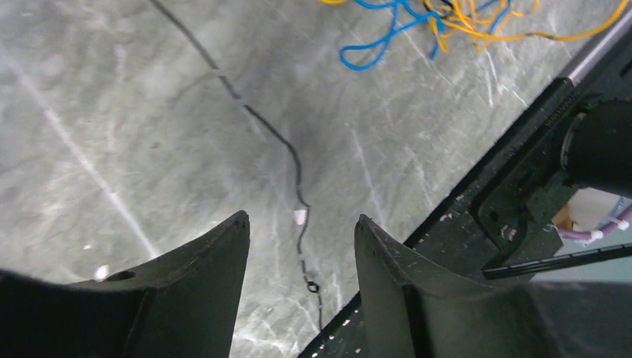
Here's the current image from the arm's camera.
Question: Which is more close to camera, the spot at pixel (30, 213) or the spot at pixel (314, 215)?
Answer: the spot at pixel (30, 213)

Question: Which is more close to camera, the spot at pixel (108, 50) or the spot at pixel (273, 221)?
Answer: the spot at pixel (108, 50)

Question: Which is more close to camera, the spot at pixel (33, 29) or the spot at pixel (54, 259)?
Answer: the spot at pixel (33, 29)

Question: What's the 3D distance the spot at pixel (108, 50) to the spot at pixel (54, 259)?
Answer: about 101 mm

